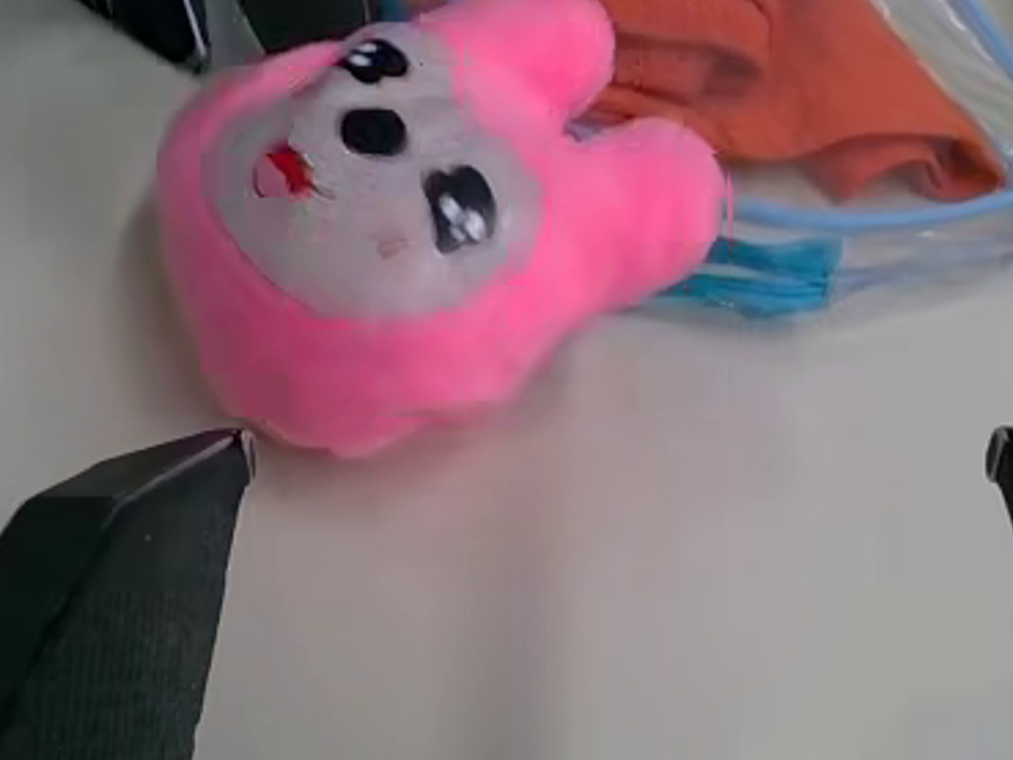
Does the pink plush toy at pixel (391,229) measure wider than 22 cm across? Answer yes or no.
No

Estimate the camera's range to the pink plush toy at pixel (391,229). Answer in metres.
0.172 m

